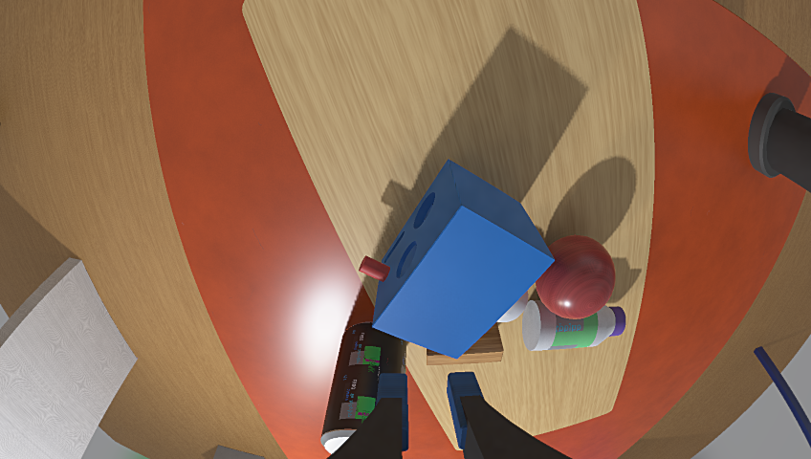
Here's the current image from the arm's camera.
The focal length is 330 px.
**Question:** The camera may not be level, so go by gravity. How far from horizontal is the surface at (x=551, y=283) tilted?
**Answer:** 64°

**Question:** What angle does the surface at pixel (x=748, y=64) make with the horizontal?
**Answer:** 0°

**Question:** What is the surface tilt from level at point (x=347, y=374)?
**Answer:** 90°

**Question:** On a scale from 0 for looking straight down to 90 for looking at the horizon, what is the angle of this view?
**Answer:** 30°

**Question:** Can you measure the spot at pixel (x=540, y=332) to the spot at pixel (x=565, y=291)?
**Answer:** 0.06 metres

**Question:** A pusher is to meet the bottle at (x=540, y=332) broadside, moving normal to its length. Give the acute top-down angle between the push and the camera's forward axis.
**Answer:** 2°

